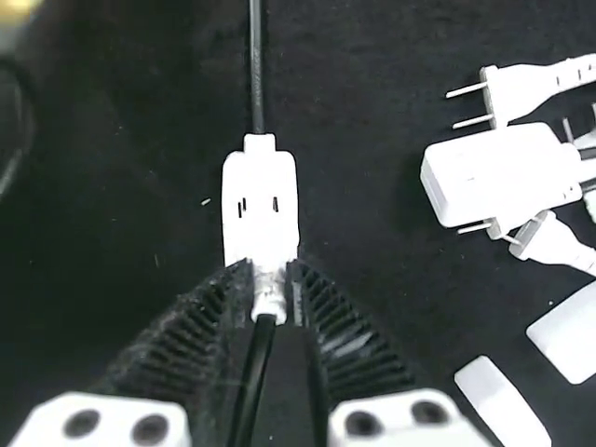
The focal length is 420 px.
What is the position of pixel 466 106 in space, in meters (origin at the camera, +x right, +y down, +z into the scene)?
(0.070, -0.045, 0.172)

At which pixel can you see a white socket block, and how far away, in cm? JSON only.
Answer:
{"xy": [498, 178], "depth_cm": 15.6}

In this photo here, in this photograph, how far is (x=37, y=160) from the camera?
0.173m

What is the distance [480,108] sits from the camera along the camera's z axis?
6.78 inches

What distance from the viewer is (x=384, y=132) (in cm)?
17.5

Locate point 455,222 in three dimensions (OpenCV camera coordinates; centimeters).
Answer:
(6.4, 0.1, 16.5)

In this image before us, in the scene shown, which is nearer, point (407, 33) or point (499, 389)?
point (407, 33)

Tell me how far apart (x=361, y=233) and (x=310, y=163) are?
40mm

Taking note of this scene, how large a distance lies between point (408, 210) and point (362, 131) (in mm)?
42

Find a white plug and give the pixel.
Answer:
(268,300)

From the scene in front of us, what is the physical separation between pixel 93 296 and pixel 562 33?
226 mm

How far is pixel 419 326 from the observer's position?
0.210 m

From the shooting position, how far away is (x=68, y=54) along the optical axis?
0.522 ft

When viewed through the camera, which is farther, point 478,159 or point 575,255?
point 575,255

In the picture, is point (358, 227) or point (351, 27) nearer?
point (351, 27)

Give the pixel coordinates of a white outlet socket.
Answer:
(262,199)

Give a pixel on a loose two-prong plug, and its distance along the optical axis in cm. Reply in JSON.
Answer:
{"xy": [535, 86], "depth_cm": 15.7}

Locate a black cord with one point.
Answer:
[256,65]

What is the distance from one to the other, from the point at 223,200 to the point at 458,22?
4.48 inches

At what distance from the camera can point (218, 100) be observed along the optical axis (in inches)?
6.58

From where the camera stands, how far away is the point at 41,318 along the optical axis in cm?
19.8

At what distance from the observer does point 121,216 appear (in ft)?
0.599
